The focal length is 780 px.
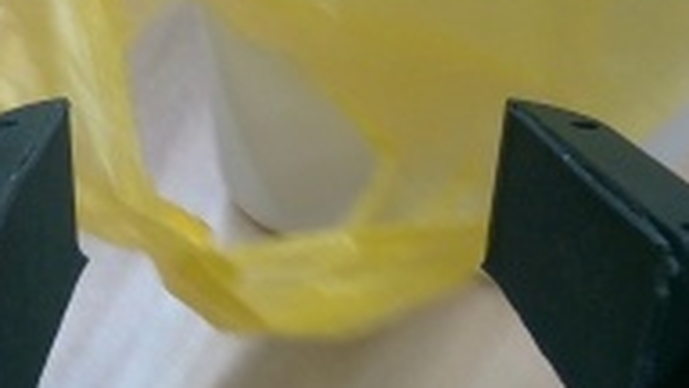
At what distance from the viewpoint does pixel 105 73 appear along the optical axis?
11.7 cm

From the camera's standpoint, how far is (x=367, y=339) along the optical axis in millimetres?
185

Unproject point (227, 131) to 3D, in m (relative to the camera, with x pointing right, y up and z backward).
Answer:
(-0.028, 0.015, -0.183)

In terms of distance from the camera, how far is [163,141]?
0.222m

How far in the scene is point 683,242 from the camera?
7.7cm

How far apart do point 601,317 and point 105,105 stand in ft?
0.245

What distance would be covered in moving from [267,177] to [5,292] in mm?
114

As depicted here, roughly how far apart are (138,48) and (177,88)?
25mm

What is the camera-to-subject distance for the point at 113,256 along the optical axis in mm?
194

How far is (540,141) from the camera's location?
0.100 meters

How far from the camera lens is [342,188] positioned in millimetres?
179

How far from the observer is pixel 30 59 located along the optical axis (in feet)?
0.393

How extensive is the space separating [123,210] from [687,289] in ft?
0.257

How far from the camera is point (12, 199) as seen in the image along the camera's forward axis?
7.8 centimetres

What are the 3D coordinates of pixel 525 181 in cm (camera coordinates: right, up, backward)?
(2.2, 0.2, -10.4)

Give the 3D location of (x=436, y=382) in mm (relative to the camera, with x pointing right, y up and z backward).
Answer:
(19, -41, -180)
